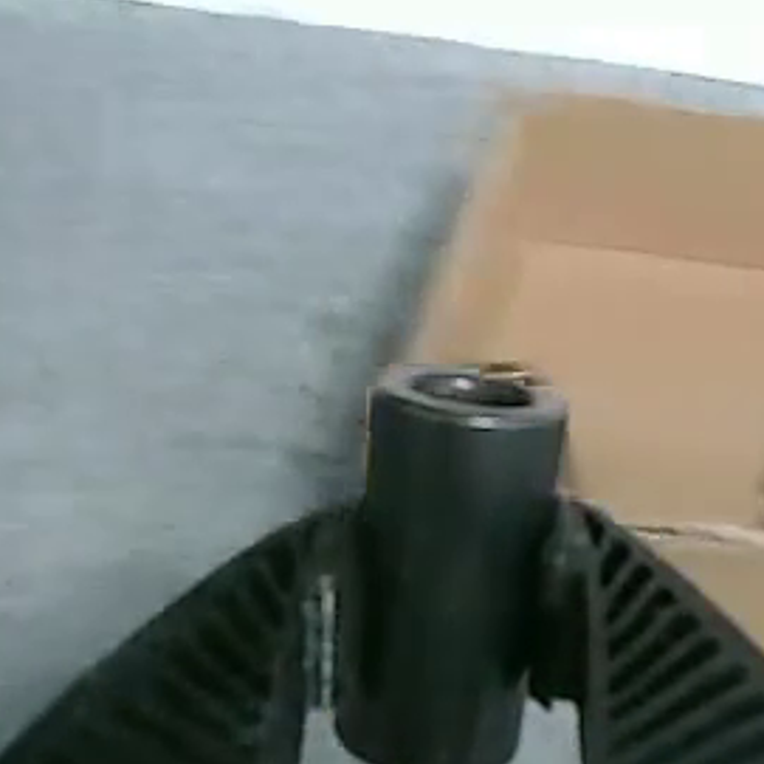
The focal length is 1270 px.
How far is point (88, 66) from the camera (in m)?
0.464
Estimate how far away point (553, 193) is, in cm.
38.1
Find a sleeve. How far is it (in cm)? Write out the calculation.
Location: (455, 497)
Edges: (344, 554), (539, 586)
Size in pixels = sqrt((539 - 344)^2 + (586 - 554)^2) = 198 px
True size: about 1.9 cm
Distance = focal length * true size / size in pixels = 1270 * 1.9 / 198 = 12.2 cm
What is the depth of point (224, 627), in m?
0.102
